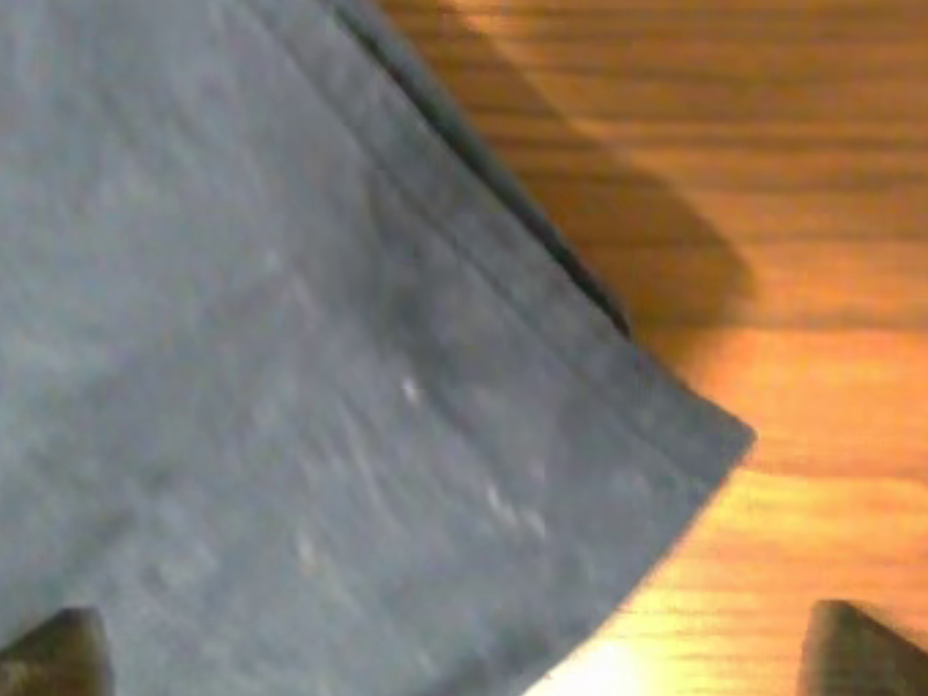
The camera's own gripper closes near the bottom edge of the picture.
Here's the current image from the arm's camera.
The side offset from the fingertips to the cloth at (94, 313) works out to 75 mm left.
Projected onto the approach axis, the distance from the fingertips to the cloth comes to 99 mm.
